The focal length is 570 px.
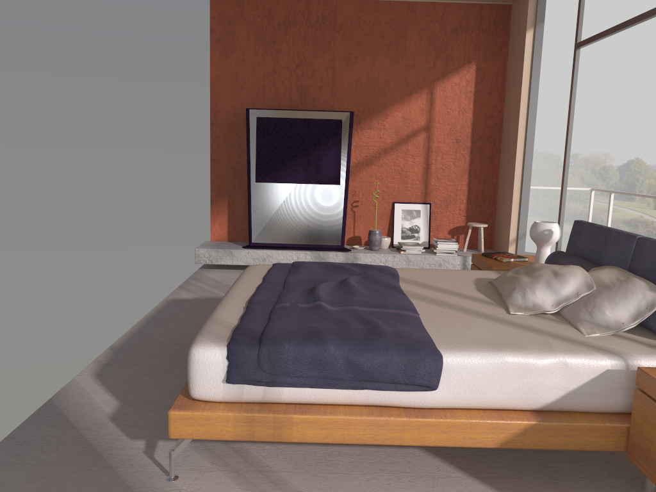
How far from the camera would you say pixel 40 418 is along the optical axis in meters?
2.87

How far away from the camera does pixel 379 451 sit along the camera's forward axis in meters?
2.65

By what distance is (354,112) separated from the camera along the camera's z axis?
6754 mm

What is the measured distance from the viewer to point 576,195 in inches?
866

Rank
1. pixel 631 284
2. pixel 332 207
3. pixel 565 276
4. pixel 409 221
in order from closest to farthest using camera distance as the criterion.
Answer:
pixel 631 284 < pixel 565 276 < pixel 332 207 < pixel 409 221

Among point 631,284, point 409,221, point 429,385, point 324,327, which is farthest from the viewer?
point 409,221

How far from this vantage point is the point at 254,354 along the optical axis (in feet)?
7.67

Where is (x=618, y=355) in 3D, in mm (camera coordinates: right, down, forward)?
(1219, 458, 2384)

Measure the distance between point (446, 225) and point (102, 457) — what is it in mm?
5212

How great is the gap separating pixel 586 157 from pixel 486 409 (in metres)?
21.7

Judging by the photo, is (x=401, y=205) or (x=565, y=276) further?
(x=401, y=205)

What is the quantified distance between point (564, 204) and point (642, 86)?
18142 mm

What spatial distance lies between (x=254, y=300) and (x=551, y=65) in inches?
881

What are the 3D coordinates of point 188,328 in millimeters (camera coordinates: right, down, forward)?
(-1082, 641, 4390)

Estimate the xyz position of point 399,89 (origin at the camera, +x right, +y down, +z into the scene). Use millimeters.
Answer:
(844, -1850, 6711)

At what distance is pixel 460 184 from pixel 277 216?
225cm

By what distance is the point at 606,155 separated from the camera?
21175mm

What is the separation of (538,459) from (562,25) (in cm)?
2271

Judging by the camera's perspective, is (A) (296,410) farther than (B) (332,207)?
No

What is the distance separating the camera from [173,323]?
4525 millimetres

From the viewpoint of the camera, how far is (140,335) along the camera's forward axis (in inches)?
166

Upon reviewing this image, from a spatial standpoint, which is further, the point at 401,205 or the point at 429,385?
the point at 401,205

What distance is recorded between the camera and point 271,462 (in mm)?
2530
